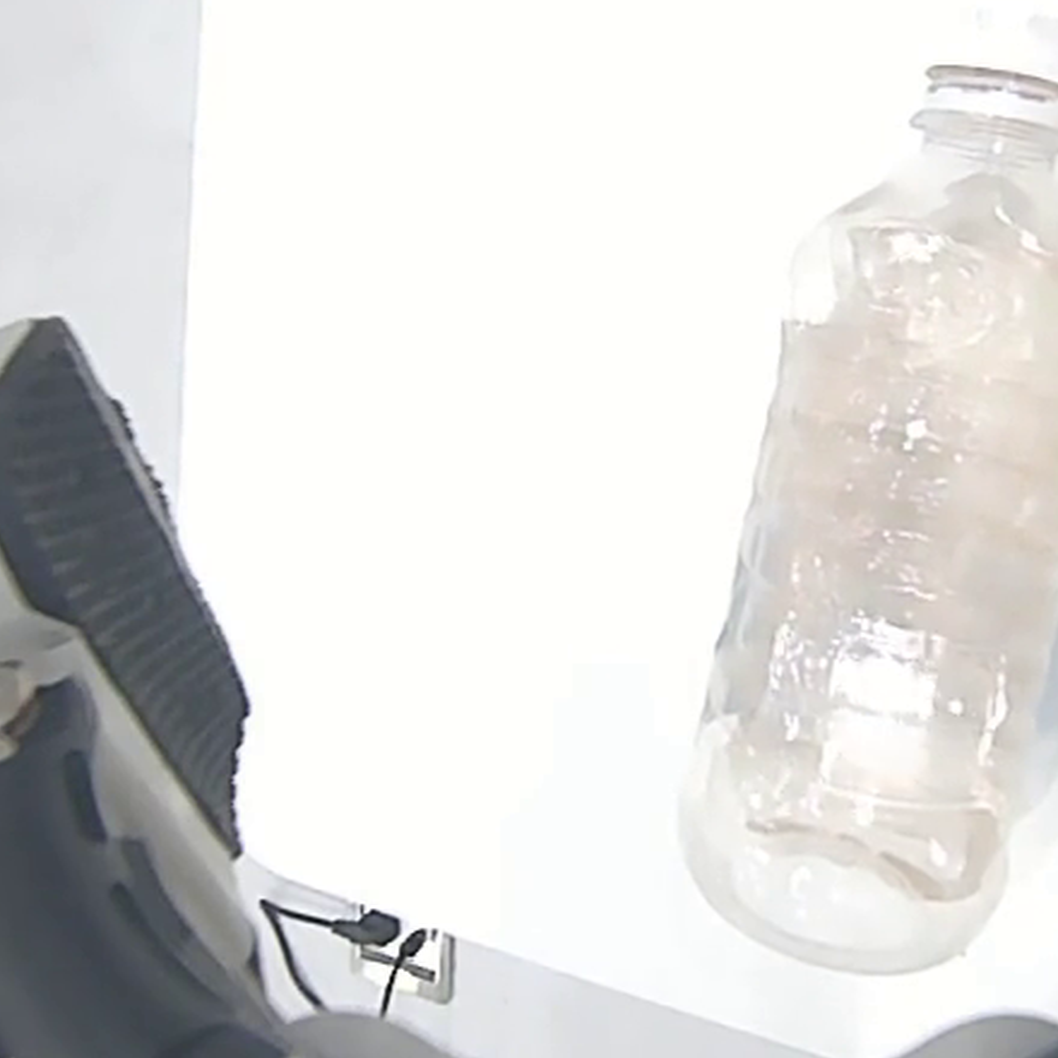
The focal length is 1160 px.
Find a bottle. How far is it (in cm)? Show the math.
Pixel: (955, 311)
Endpoints: (823, 963), (1017, 26)
Size in pixels = sqrt((1017 - 823)**2 + (963 - 26)**2) = 957 px
Real size ~ 18.0 cm
Distance from the camera = focal length * real size / size in pixels = 1160 * 18.0 / 957 = 21.8 cm
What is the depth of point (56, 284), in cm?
116.1
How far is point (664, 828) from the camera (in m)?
0.29
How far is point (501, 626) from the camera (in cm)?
30.5
